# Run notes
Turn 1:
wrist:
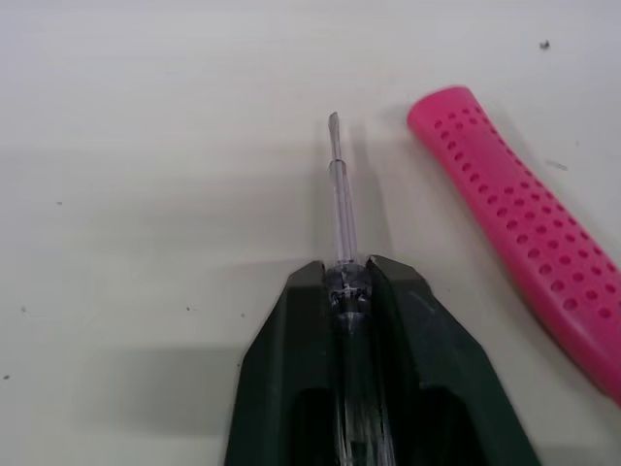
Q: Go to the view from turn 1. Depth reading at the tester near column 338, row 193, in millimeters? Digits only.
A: 116
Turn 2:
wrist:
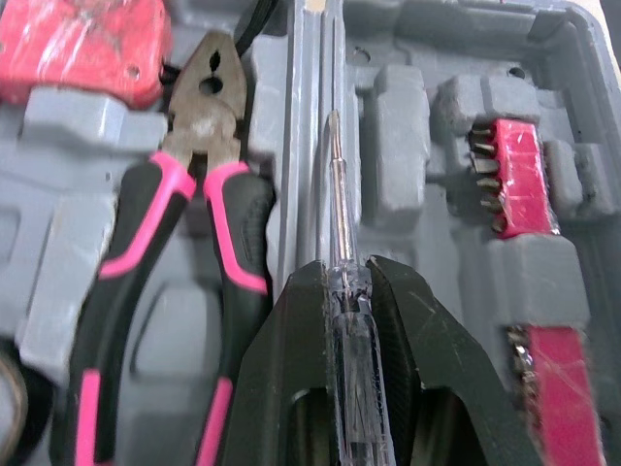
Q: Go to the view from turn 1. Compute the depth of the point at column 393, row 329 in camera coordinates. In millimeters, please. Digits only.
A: 69
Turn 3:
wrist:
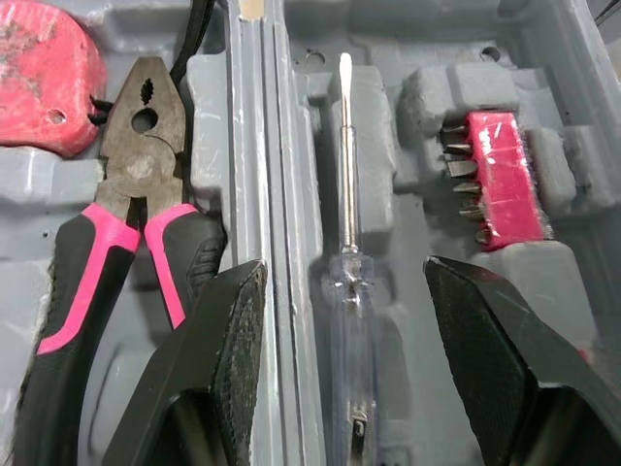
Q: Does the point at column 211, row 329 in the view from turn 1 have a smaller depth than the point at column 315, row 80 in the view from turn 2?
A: Yes.
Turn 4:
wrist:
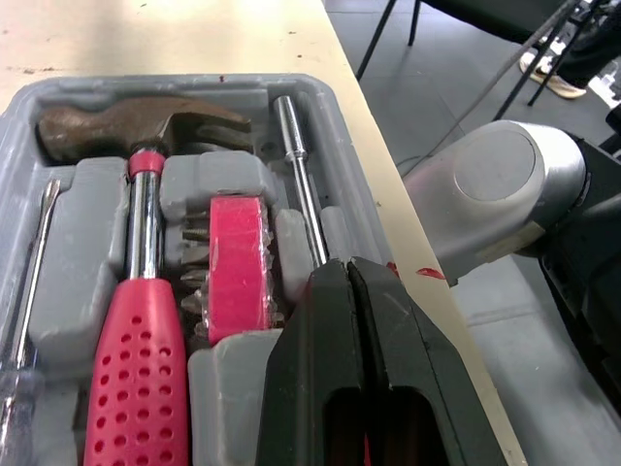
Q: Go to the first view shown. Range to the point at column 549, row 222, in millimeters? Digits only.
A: 99
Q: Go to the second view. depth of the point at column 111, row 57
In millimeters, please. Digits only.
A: 133
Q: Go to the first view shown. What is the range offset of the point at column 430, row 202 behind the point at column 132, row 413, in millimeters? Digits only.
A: 29
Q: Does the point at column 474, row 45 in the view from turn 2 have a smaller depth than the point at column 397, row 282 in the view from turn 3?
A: No.
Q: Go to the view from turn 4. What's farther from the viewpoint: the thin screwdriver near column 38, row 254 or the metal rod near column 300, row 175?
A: metal rod
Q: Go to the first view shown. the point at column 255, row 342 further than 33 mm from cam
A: Yes.
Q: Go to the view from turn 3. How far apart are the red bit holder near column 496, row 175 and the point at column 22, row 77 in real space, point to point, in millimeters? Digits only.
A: 158
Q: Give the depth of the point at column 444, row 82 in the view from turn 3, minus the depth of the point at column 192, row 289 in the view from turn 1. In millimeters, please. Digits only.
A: 29
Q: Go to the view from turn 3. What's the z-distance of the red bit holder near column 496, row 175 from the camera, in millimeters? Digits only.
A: 121
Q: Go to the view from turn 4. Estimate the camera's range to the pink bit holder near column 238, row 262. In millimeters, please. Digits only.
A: 112
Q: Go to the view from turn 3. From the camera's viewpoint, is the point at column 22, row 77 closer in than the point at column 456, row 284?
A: No.
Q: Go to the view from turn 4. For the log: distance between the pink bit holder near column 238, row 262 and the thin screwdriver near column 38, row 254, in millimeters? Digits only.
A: 58
